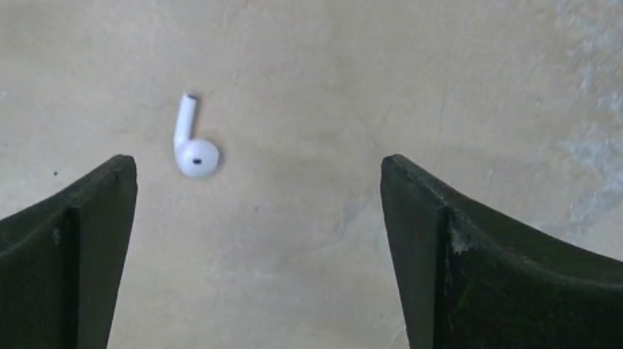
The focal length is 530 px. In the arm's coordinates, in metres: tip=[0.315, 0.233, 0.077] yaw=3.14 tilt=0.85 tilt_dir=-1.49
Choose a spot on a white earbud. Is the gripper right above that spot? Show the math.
White earbud: pixel (197, 156)
Going straight down, the gripper lands at: (274, 142)
Offset right in the picture ≈ -0.029 m
Offset up in the picture ≈ -0.005 m
Picture right, in the arm's axes = (cos(yaw), sin(yaw)) = (cos(3.14), sin(3.14)) = (-1.000, 0.002)
Picture up, in the arm's axes = (-sin(yaw), cos(yaw)) = (-0.002, -1.000)
Move = offset right · picture right + offset up · picture up = -0.029 · (-1.000, 0.002) + (-0.005) · (-0.002, -1.000) = (0.029, 0.005) m
New position = tip + move = (0.315, 0.233) + (0.029, 0.005) = (0.344, 0.238) m
Length of the move = √(0.029² + 0.005²) = 0.029 m
Lined up (within 0.02 m)? 0.029 ≥ 0.02, so no
